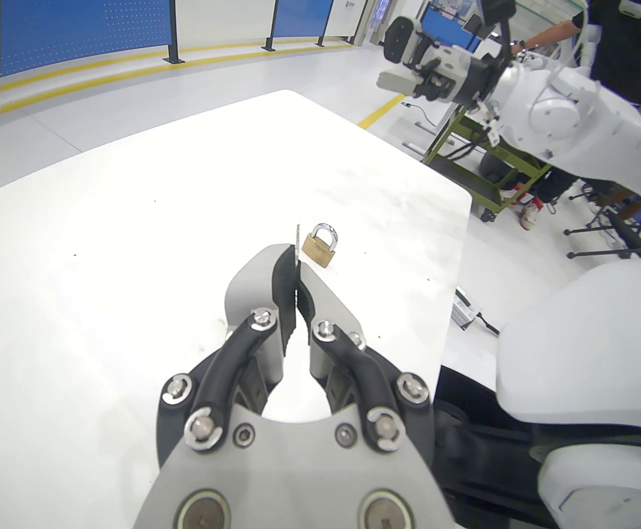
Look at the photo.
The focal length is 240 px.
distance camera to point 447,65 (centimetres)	29.2
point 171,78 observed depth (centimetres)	182.9
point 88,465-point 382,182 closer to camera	point 88,465
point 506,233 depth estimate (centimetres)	200.4
